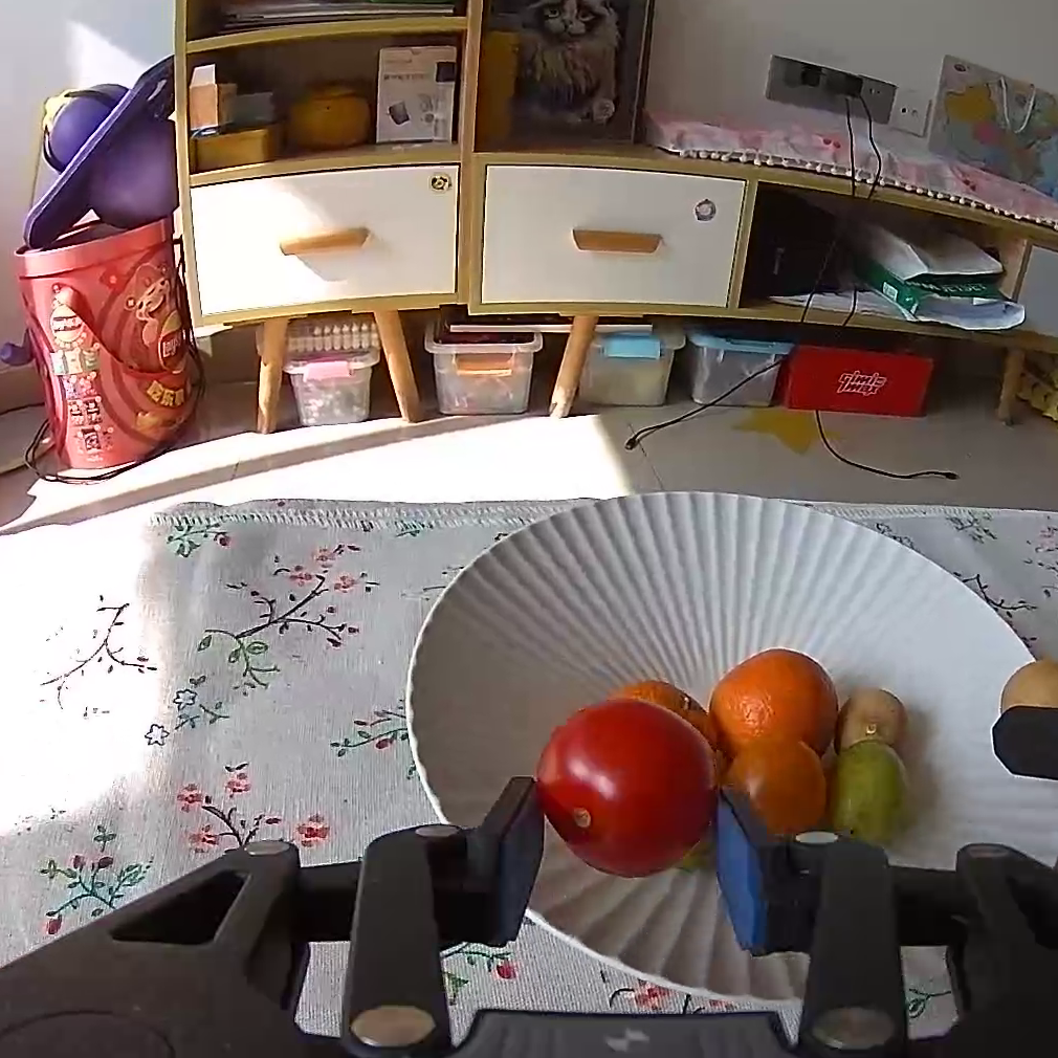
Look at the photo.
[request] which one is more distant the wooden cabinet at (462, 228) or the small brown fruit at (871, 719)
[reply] The wooden cabinet
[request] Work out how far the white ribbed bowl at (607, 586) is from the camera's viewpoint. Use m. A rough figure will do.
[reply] 0.28m
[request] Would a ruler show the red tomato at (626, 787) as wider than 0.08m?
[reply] No
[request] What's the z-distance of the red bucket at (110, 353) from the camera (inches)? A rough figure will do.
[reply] 34in
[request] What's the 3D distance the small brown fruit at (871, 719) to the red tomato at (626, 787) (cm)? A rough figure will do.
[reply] 12cm
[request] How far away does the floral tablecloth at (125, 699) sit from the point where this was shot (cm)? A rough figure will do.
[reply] 24cm
